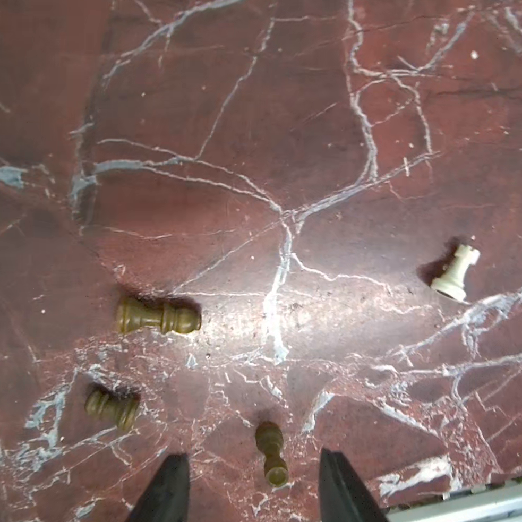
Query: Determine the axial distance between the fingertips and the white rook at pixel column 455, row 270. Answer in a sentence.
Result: The white rook at pixel column 455, row 270 lies ahead of the gripper tips, along the gripper axis, by 0.113m.
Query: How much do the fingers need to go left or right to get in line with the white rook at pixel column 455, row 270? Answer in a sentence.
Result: The TCP must translate sideways to align with the white rook at pixel column 455, row 270, by 0.113m to the right.
